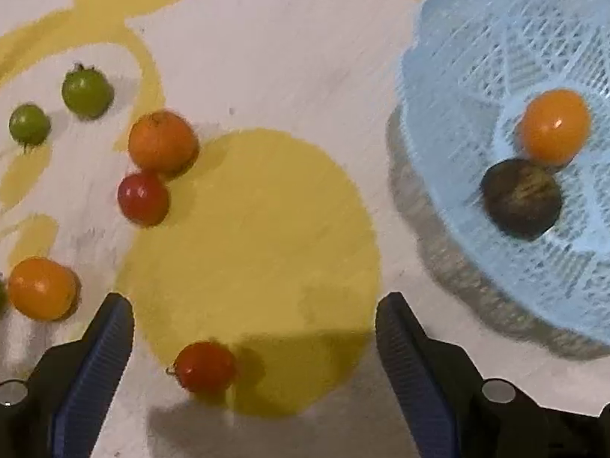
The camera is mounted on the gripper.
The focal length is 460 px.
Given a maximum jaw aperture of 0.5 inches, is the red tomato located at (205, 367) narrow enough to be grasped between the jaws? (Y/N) N
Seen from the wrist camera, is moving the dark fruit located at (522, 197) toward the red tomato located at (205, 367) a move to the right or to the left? Left
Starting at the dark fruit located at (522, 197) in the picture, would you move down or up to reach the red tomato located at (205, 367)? Down
